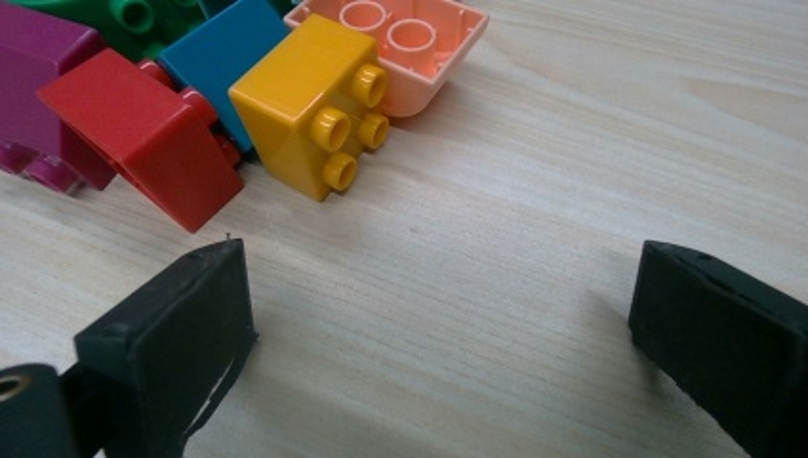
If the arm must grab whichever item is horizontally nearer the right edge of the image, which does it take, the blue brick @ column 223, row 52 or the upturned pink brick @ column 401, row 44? the upturned pink brick
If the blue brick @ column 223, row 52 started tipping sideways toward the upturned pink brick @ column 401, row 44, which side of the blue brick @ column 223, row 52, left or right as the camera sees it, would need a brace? right
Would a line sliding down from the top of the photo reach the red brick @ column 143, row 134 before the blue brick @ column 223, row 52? no
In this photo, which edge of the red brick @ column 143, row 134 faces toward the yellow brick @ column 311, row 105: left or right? right
